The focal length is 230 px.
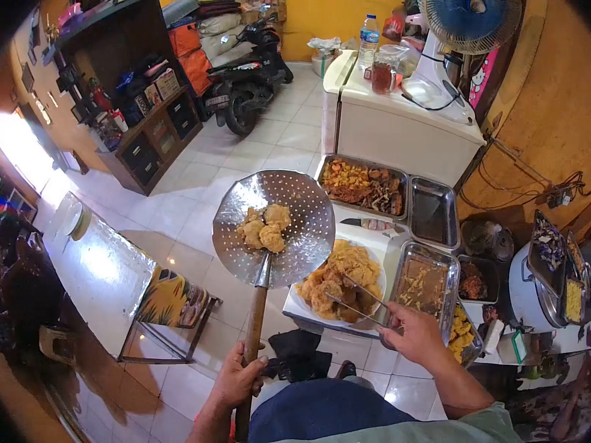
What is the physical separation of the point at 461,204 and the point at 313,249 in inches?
29.96

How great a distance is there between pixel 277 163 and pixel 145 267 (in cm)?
136.3

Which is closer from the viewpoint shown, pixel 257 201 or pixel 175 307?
pixel 257 201

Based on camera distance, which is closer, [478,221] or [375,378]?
[478,221]

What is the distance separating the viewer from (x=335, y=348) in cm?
115.3

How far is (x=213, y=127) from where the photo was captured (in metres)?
2.260

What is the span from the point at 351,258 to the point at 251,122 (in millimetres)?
2031

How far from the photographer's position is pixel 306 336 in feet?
3.889

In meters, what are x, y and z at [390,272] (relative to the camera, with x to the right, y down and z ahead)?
(0.245, 0.131, 0.539)

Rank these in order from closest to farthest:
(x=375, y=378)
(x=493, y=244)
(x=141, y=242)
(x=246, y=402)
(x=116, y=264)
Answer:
(x=246, y=402) < (x=493, y=244) < (x=116, y=264) < (x=375, y=378) < (x=141, y=242)

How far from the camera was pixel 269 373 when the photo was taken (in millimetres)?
1096

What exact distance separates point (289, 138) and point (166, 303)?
173.9 cm

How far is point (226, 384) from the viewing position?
0.274m

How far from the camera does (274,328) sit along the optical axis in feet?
4.048

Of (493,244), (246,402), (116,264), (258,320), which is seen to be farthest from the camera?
(116,264)

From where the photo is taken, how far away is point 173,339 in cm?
120.7

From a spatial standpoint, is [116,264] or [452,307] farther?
[116,264]

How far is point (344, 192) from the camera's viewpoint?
0.663 metres

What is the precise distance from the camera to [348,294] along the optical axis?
1.542 feet

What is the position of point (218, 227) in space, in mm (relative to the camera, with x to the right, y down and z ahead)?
(-162, 12, 458)

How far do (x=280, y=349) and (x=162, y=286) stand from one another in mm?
762

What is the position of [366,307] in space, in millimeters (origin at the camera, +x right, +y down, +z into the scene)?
(164, 198, 484)

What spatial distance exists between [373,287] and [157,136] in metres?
2.118
